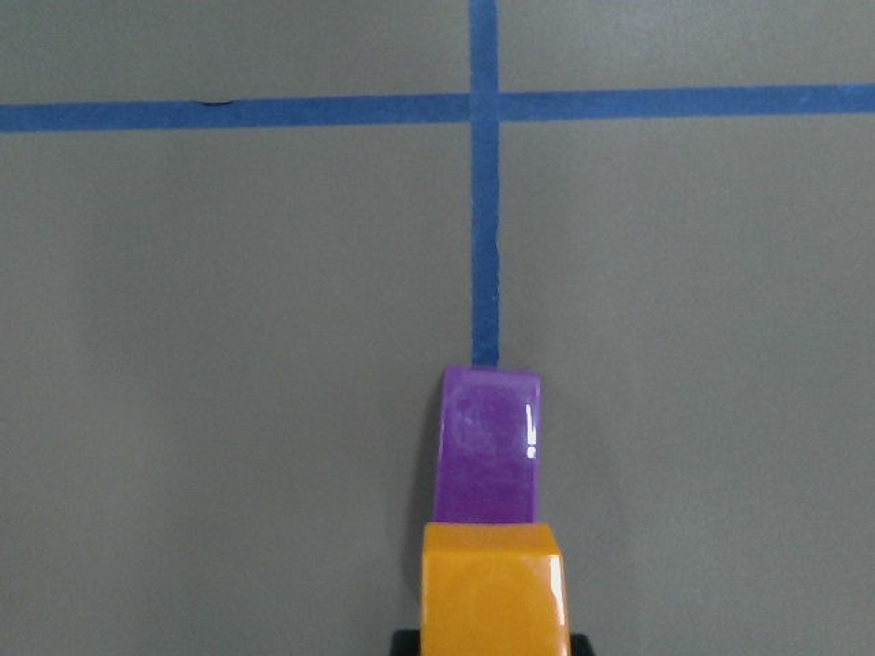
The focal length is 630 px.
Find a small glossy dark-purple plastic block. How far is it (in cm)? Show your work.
Position in the image: (490, 444)
Edges: (439, 444), (538, 448)
Size in pixels = √((538 − 439)² + (448 − 444)²) = 99 px
Real size ≈ 3.0 cm
Depth = focal length × real size / size in pixels = 630 × 3.0 / 99 = 19.1 cm
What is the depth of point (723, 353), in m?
0.221
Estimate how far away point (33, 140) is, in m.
0.230
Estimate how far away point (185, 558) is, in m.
0.231
